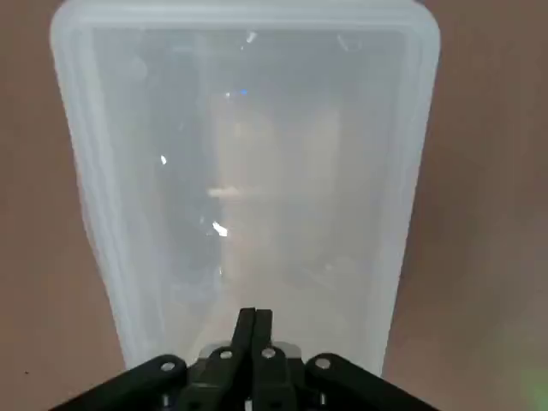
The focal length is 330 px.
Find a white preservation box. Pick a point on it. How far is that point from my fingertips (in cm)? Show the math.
Where the fingertips would meet: pixel (256, 323), depth ≈ 15.6 cm
White preservation box: pixel (248, 134), depth ≈ 23.9 cm
Forward = object depth − fingertip depth = 23.9 − 15.6 = 8.3 cm
Right of the fingertips ≈ -1.0 cm
Down from the fingertips ≈ -10.7 cm
Straight-line distance = √(forward² + right² + down²) = √(8.3² + (-1.0)² + (-10.7)²) = 13.6 cm
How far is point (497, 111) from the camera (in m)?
0.260
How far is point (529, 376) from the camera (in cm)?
38.5
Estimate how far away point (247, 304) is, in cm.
28.9
